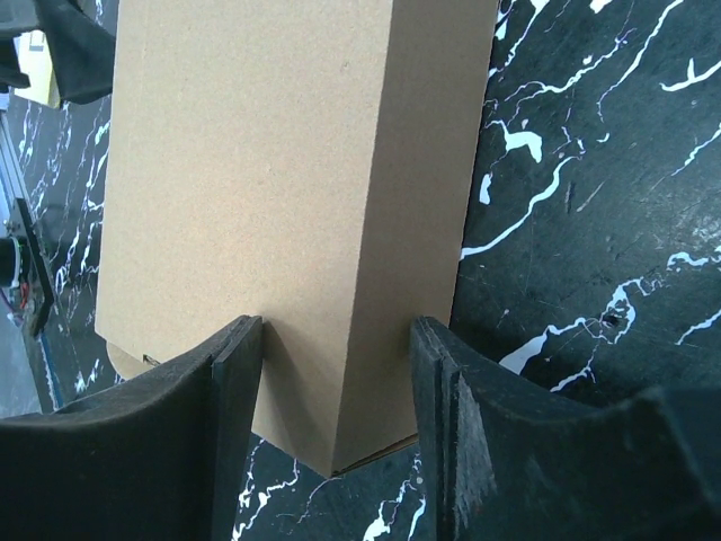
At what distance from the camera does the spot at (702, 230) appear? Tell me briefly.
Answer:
Maybe 0.122 metres.
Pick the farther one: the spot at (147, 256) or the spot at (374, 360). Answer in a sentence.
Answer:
I'd go with the spot at (147, 256).
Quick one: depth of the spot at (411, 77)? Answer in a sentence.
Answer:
It's 0.128 metres away.
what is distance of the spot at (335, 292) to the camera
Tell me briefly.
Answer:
0.129 metres or so.
